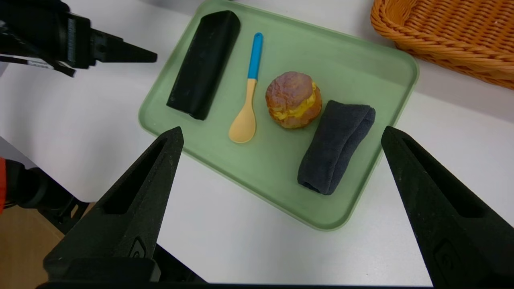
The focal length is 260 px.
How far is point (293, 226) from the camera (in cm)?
35.2
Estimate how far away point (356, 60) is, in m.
0.381
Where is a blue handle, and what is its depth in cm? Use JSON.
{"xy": [258, 38], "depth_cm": 41.4}
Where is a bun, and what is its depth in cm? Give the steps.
Position in the image: (293, 93)
Edges: (276, 78), (310, 122)
Span in pixels = sqrt((310 - 276)**2 + (122 - 78)**2) = 56 px
True span ~ 7.5 cm
Depth = focal length * true span / span in pixels = 260 * 7.5 / 56 = 34.8 cm
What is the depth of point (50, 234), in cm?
137.6
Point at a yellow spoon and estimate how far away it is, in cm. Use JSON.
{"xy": [241, 131], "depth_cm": 40.0}
